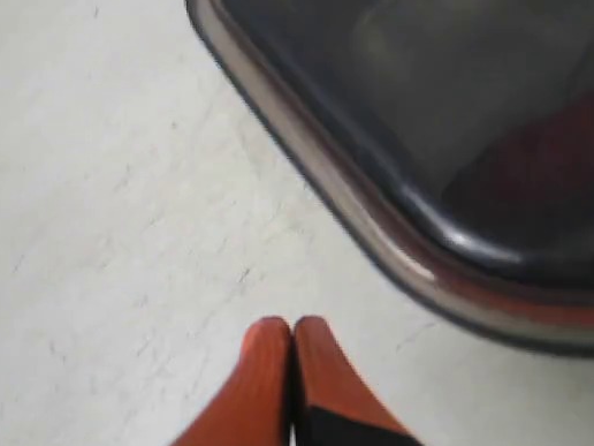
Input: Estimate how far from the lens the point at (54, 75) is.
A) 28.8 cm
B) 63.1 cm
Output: A
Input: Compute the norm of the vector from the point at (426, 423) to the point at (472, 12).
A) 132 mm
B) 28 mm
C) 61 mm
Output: A
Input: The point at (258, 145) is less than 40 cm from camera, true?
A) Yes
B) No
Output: A
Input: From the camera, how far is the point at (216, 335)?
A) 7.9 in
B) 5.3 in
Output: A
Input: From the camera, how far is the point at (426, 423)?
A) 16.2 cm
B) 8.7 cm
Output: A
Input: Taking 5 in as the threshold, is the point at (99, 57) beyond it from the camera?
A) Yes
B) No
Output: A
